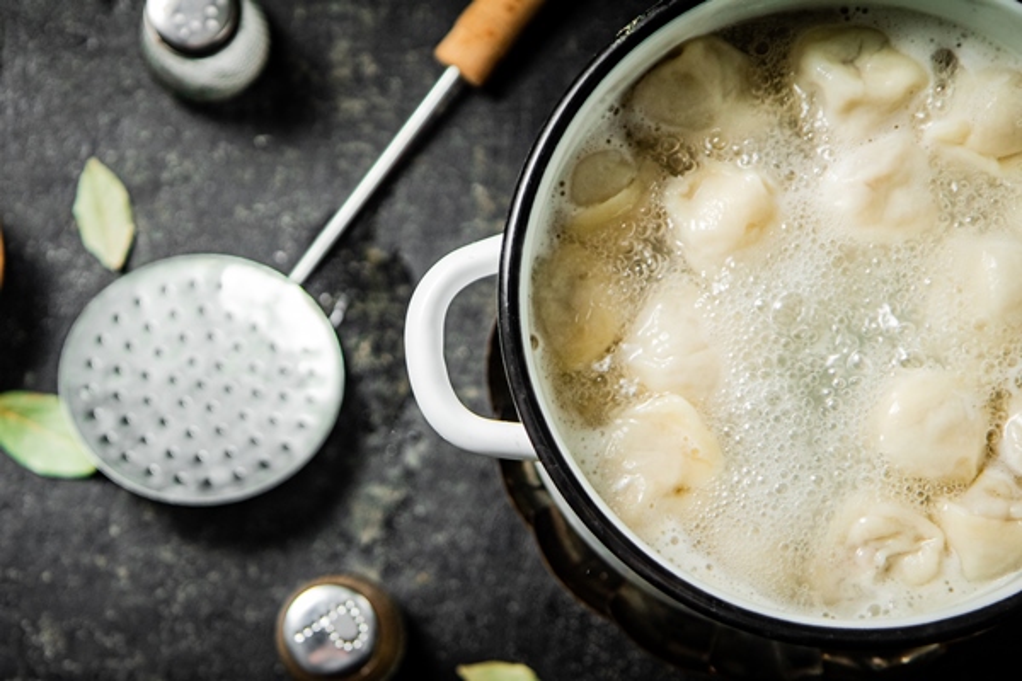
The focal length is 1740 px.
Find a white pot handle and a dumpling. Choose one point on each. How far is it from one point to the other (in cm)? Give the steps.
White pot handle: pixel (435, 361), depth ≈ 55.6 cm
Dumpling: pixel (855, 79), depth ≈ 57.0 cm
Offset across the image ≈ 16.5 cm
Depth offset = 57.0 - 55.6 = 1.4 cm
Distance = √(offset across the image² + depth offset²) = √(16.5² + 1.4²) = 16.6 cm
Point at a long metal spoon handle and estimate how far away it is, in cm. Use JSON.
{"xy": [378, 172], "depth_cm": 71.5}
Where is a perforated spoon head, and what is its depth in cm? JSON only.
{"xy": [201, 378], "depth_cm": 72.2}
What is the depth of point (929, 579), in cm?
57.2
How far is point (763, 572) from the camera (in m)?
0.574
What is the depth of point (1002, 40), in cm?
57.1
